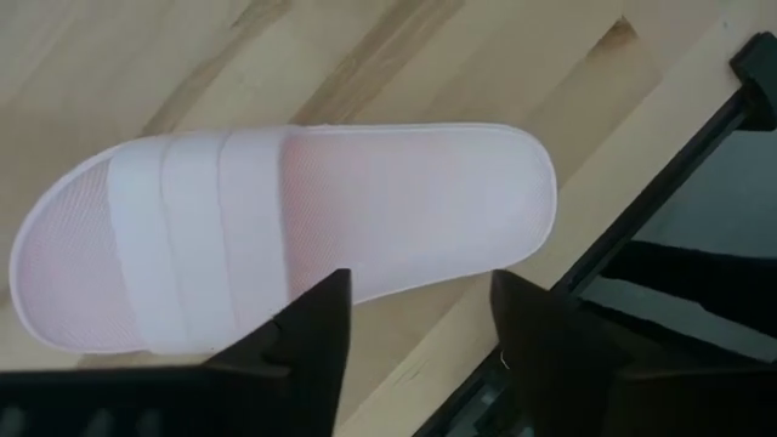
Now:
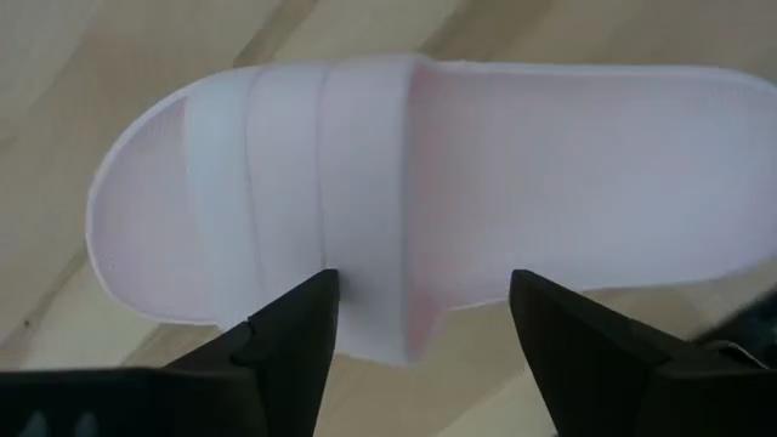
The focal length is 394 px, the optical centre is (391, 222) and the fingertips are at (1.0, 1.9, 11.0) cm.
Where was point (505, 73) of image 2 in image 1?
[357, 132]
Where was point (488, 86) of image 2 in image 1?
[346, 142]
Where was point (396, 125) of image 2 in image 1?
[272, 178]
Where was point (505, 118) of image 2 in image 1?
[361, 164]
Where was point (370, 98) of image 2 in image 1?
[253, 160]
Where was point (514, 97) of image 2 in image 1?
[365, 149]
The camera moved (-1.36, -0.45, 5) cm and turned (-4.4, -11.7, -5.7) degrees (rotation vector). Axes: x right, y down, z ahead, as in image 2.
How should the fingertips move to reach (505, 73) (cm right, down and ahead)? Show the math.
Match in image 1: (357, 132)
Lens distortion: small
With the camera's turn undone = (357, 132) rotated by (4.4, 11.7, 5.7) degrees = (449, 100)
Shift in x = 449 - 505 = -56 px
Pixels from centre = 449 - 391 = 58 px
Depth = (focal length * move right - pixels from centre * move ahead) / shift = (394 * (-1.36) - 58 * 5) / (-56) = (-535.84 - 290) / (-56) = -825.84 / (-56) = 14.7 cm
Right of the camera = (x - centre x) * depth / focal length = (505 - 391) * 14.7 / 394 = 4.3 cm
Down from the camera = (y - centre y) * depth / focal length = (73 - 222) * 14.7 / 394 = -5.6 cm
From the fingertips = (right, down, depth) - fingertips = (4.3, -5.6, 14.7) - (1.0, 1.9, 11.0) = (3.3, -7.5, 3.7) cm
Between the fingers? no
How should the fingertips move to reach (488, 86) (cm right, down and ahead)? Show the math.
Match in image 1: (346, 142)
Lens distortion: small
With the camera's turn undone = (346, 142) rotated by (4.4, 11.7, 5.7) degrees = (436, 110)
Shift in x = 436 - 488 = -52 px
Pixels from centre = 436 - 391 = 45 px
Depth = (focal length * move right - pixels from centre * move ahead) / shift = (394 * (-1.36) - 45 * 5) / (-52) = (-535.84 - 225) / (-52) = -760.84 / (-52) = 14.6 cm
Right of the camera = (x - centre x) * depth / focal length = (488 - 391) * 14.6 / 394 = 3.6 cm
Down from the camera = (y - centre y) * depth / focal length = (86 - 222) * 14.6 / 394 = -5.0 cm
From the fingertips = (right, down, depth) - fingertips = (3.6, -5.0, 14.6) - (1.0, 1.9, 11.0) = (2.6, -6.9, 3.6) cm
Between the fingers? no
